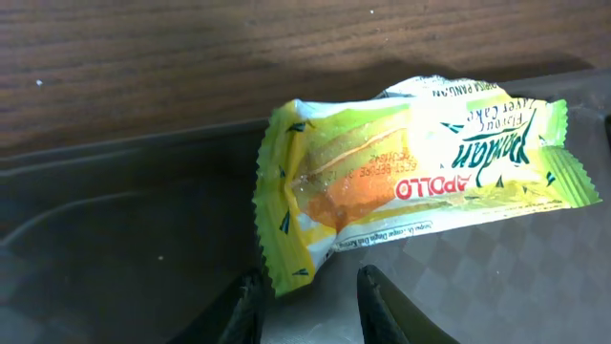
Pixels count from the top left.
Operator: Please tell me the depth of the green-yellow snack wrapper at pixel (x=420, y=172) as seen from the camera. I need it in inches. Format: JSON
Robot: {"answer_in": 4.0}
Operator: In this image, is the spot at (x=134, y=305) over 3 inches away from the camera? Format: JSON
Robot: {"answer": true}
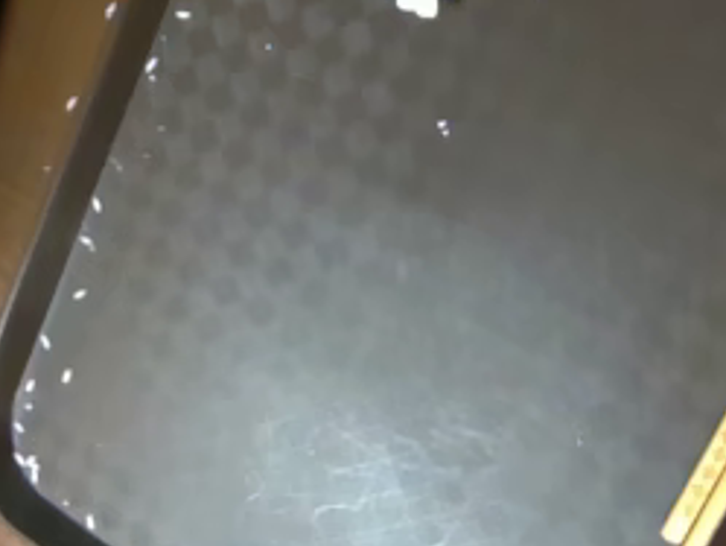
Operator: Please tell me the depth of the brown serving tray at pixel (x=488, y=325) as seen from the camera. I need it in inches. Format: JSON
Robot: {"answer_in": 14.0}
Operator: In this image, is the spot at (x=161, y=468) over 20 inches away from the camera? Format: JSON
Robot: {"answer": false}
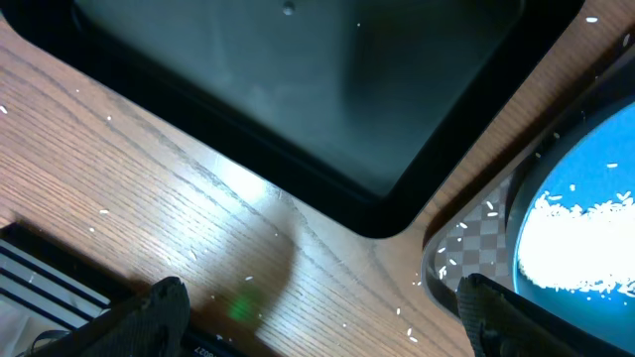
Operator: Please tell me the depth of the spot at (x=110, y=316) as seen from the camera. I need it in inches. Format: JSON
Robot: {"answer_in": 2.7}
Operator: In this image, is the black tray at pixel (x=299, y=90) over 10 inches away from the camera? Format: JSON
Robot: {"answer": false}
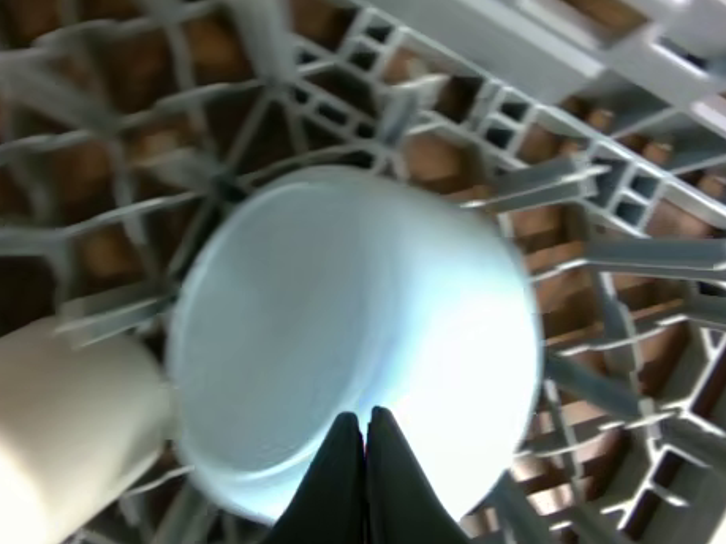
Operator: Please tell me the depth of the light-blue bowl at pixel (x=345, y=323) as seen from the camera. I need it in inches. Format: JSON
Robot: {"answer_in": 5.0}
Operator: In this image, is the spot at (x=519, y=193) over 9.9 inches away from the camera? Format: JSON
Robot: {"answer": false}
